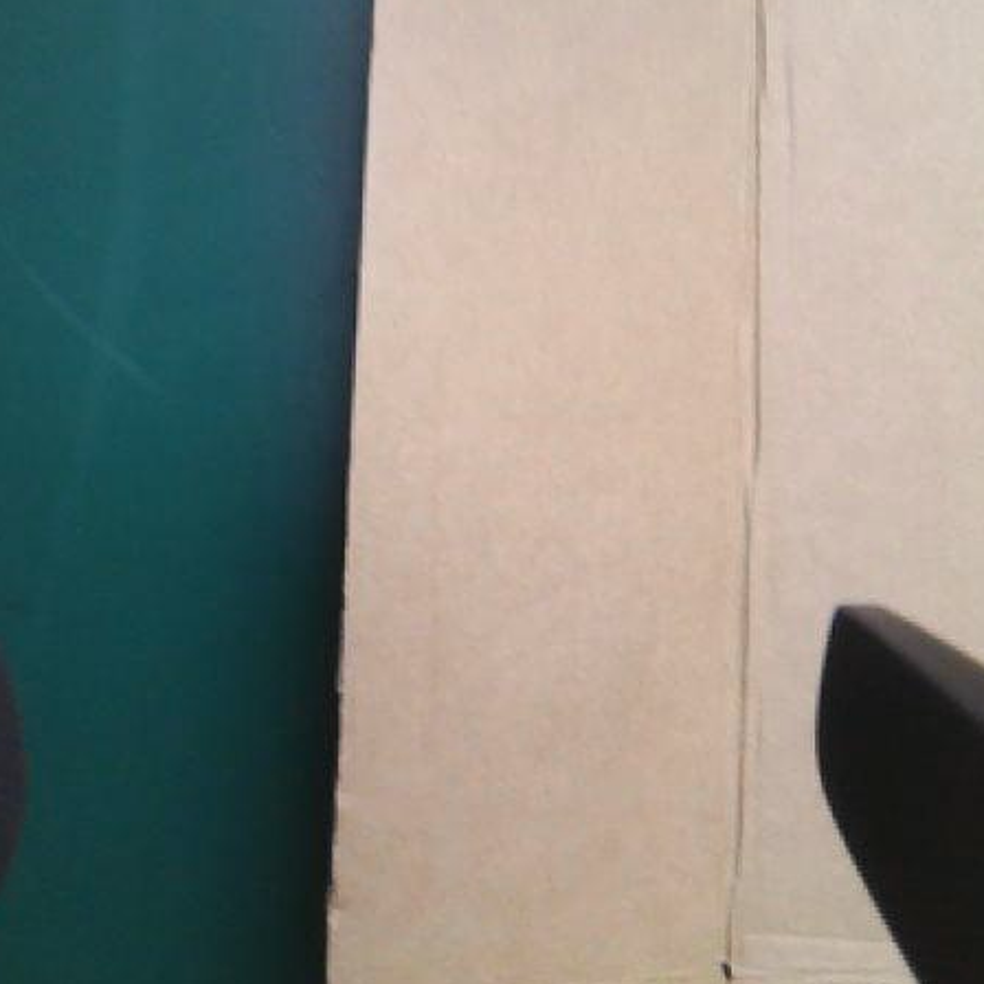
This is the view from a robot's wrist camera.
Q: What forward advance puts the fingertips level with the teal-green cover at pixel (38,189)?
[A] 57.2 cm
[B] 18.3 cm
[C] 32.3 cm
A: [B]
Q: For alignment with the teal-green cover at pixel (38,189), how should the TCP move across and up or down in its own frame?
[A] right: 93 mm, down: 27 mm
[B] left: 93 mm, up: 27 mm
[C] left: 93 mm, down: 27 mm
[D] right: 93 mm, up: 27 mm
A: [B]
